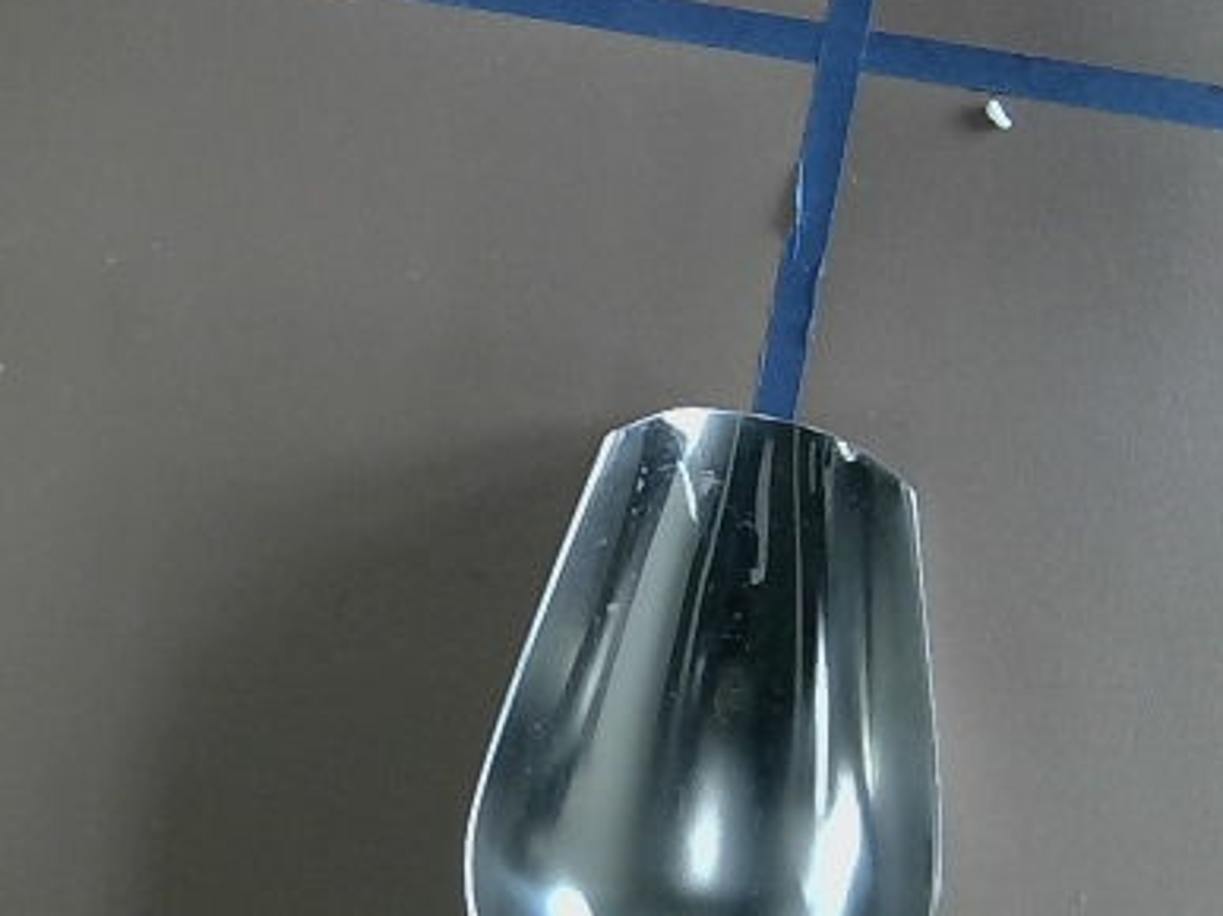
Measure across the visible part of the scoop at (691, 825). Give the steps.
Real size ≈ 10.0 cm
Endpoints: (469, 825), (937, 825)
Size in pixels = 937 − 469 = 468 px
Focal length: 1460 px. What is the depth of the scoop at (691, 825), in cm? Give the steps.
Depth = focal length × real size ÷ size in pixels = 1460 × 10.0 ÷ 468 = 31.2 cm
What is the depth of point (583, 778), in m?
0.300
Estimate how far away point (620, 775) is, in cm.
29.9
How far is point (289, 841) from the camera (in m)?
0.344
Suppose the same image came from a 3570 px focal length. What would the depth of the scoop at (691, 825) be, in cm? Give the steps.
Depth = focal length × real size ÷ size in pixels = 3570 × 10.0 ÷ 468 = 76.3 cm
